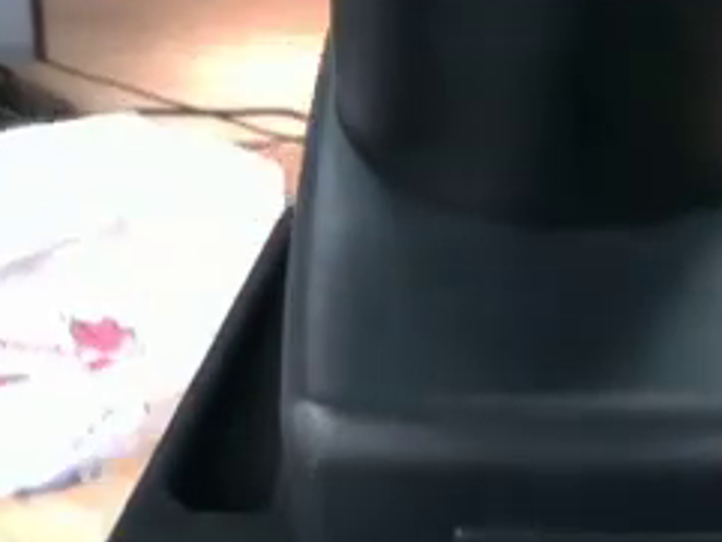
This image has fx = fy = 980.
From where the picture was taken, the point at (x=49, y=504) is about 41.2 centimeters away.
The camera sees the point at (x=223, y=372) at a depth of 9.2 centimeters.
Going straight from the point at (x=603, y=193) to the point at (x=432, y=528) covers 2.5 centimeters.
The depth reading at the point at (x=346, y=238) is 7.0 centimeters.
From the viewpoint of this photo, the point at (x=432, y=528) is 6.2 centimeters away.
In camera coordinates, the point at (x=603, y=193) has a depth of 6.7 centimeters.
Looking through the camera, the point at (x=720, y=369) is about 6.0 centimeters away.
